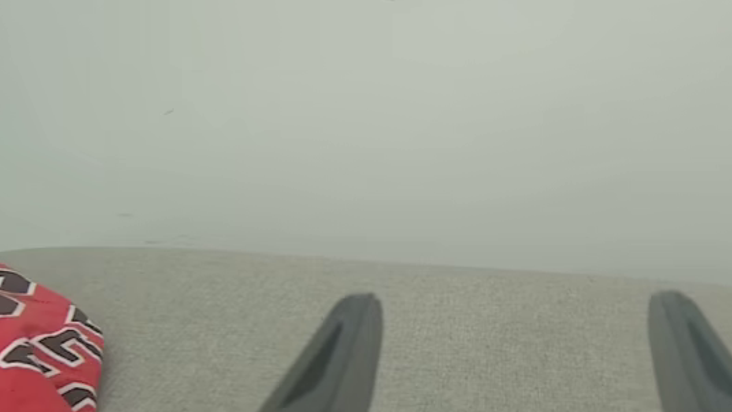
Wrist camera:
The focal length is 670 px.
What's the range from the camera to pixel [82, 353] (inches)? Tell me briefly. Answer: I'd estimate 14.0 in.
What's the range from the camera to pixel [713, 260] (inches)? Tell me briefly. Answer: I'd estimate 24.8 in.
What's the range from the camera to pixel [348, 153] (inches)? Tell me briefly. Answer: I'd estimate 26.8 in.
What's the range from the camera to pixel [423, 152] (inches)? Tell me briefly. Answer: I'd estimate 26.0 in.
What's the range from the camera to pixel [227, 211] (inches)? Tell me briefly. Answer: I'd estimate 29.0 in.
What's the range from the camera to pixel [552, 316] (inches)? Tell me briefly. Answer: I'd estimate 16.0 in.
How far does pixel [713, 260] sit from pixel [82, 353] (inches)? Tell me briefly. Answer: Approximately 21.9 in.
